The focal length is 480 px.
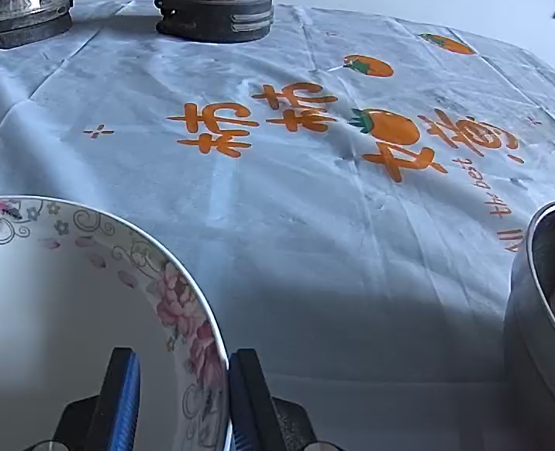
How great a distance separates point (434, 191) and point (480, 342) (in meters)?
0.12

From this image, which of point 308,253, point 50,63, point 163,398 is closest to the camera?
point 163,398

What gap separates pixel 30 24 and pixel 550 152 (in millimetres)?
558

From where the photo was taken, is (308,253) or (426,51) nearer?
(308,253)

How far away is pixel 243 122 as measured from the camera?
1.081 ft

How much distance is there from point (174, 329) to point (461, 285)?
0.15 metres

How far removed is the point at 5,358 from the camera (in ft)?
0.45

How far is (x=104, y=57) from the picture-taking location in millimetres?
425

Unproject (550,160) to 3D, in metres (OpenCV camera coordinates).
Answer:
(0.238, -0.055, 0.359)

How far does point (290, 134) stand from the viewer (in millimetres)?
322

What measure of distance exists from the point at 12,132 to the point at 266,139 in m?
0.18

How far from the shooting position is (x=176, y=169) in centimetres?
27.3

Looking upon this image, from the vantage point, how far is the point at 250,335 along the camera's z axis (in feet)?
0.61

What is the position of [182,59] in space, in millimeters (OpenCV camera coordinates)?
(-85, -158, 425)

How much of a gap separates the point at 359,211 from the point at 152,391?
0.549ft

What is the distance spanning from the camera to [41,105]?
0.33 m

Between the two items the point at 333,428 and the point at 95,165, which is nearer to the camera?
the point at 333,428

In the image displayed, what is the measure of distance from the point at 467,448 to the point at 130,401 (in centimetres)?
13.0

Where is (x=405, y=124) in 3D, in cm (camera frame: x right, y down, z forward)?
(10.3, -7.8, 36.1)

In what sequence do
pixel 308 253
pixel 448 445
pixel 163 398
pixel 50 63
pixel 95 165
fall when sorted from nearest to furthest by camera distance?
pixel 163 398, pixel 448 445, pixel 308 253, pixel 95 165, pixel 50 63

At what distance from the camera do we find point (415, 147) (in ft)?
1.09

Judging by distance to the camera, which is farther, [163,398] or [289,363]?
[289,363]

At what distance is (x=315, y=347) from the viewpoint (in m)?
0.18
